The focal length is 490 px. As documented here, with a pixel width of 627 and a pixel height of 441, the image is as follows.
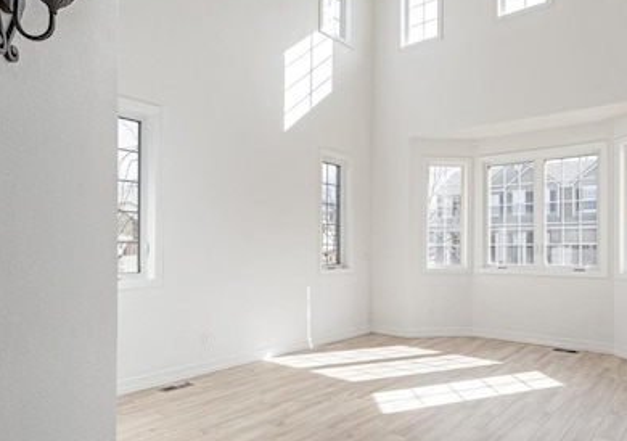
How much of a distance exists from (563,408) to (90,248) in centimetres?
336

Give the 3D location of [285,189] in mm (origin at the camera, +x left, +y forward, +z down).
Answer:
(307, 5318, -322)

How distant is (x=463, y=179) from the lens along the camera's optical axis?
6531 millimetres

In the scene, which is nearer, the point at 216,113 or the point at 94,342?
the point at 94,342

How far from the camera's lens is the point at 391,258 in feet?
21.2

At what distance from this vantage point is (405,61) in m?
6.53

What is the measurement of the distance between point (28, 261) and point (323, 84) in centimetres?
500

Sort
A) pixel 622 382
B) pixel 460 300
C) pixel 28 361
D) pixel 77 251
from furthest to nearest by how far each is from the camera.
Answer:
pixel 460 300 > pixel 622 382 > pixel 77 251 > pixel 28 361

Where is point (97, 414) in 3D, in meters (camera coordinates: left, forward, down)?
(0.82, 1.77, 0.73)

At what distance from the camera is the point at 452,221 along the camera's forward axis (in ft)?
21.5

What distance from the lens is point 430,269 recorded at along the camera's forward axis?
639 centimetres

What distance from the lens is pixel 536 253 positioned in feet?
19.7

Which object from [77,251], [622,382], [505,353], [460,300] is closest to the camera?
[77,251]

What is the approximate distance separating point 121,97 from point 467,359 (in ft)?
13.2

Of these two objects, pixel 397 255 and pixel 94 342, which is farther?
pixel 397 255

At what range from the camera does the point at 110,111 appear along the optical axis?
1.96 meters

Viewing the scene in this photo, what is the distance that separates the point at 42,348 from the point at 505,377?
394cm

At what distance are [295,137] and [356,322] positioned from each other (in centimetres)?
251

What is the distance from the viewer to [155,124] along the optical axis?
411cm

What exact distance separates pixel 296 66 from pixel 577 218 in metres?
3.66

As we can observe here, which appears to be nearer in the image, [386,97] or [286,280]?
[286,280]

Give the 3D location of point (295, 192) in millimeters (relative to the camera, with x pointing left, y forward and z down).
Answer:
(207, 5443, -295)

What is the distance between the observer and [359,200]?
21.3ft
